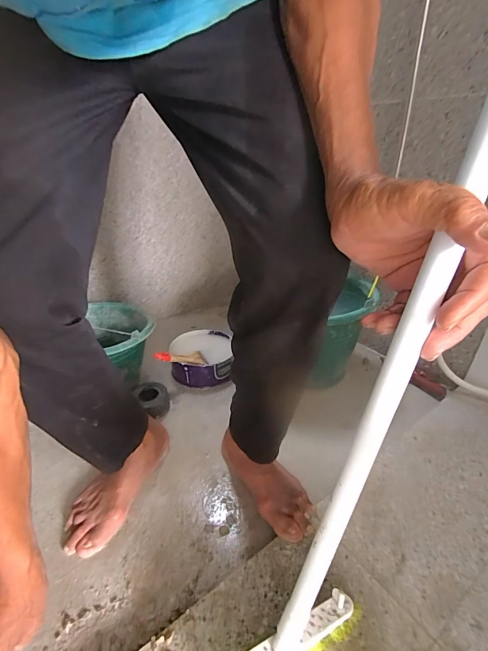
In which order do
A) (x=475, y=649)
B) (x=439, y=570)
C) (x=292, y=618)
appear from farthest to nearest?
(x=439, y=570)
(x=475, y=649)
(x=292, y=618)

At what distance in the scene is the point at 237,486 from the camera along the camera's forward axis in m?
0.55

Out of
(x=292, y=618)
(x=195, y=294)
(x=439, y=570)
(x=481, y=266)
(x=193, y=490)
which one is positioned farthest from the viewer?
(x=195, y=294)

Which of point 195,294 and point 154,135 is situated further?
point 195,294

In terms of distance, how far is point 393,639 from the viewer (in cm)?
35.4

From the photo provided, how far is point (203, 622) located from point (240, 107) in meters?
0.56

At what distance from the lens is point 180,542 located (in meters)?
0.47

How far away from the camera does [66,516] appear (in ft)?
1.70

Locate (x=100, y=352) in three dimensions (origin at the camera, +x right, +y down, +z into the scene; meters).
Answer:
(-0.196, 0.040, 0.441)

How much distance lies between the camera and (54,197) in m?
0.32

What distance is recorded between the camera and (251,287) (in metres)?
0.35

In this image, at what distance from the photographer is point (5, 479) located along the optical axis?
28.0cm

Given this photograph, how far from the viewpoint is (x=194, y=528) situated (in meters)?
0.49

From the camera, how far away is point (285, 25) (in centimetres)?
30.9

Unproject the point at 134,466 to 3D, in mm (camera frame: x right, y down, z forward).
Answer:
(-186, 241, 529)

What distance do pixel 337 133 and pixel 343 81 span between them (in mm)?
40

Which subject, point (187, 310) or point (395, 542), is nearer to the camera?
point (395, 542)

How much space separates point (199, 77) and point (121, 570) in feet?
2.00

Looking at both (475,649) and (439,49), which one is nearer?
(475,649)

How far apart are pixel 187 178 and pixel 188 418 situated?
707 mm

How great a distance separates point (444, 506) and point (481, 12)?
0.80 metres

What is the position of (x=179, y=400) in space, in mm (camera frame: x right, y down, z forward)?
(-153, 182, 755)

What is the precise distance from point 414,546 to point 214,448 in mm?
365
